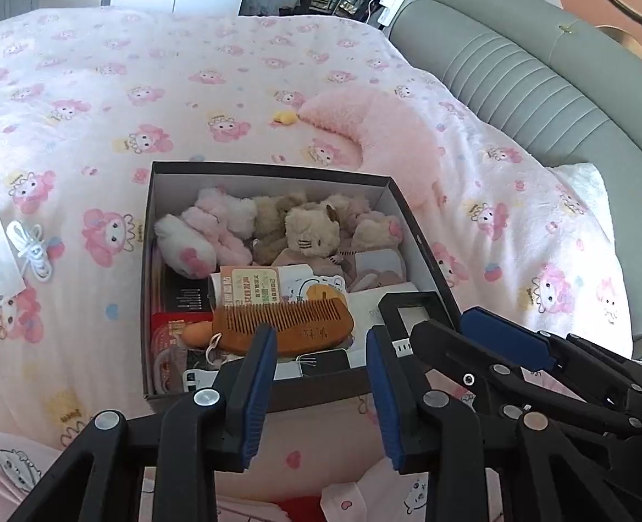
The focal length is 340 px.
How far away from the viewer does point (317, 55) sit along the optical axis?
893 mm

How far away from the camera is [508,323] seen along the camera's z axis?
155mm

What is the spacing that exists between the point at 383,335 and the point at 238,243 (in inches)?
10.49

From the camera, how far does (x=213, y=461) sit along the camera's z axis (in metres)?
0.069

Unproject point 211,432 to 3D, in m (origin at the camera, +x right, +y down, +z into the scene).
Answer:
(-0.027, 0.042, 0.073)

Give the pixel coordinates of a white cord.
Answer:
[33, 247]

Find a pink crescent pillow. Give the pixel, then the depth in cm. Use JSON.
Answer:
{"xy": [376, 131], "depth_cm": 56.2}

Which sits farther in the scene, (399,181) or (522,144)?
(522,144)

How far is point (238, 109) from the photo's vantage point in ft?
1.980

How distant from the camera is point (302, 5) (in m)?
1.619

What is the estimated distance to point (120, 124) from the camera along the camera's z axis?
47.3 cm

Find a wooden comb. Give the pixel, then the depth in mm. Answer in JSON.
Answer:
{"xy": [287, 325], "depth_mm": 279}

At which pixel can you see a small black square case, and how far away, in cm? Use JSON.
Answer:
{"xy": [416, 311], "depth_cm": 35.2}

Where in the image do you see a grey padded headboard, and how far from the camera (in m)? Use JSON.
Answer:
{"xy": [541, 71], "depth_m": 0.714}

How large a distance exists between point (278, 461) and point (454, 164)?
0.602 meters

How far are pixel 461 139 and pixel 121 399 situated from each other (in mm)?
761

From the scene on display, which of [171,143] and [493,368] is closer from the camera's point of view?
[493,368]

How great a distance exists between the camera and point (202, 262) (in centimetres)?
29.8

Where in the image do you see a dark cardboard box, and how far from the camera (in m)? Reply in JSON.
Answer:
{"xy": [264, 171], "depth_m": 0.369}

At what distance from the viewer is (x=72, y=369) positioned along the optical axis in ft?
0.829

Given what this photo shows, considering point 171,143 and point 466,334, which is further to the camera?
point 171,143

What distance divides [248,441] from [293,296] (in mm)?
233

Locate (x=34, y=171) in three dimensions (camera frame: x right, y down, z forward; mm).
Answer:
(-427, -129, 356)
